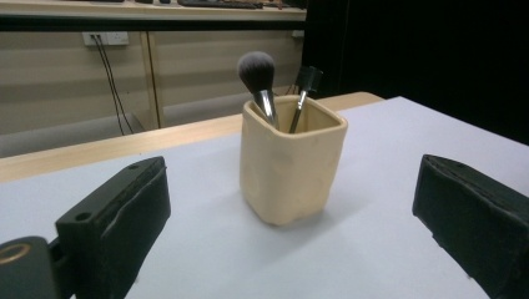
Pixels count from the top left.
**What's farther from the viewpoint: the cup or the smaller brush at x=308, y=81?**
smaller brush

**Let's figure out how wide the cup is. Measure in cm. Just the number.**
9.6

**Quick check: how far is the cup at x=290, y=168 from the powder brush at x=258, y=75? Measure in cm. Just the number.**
8.9

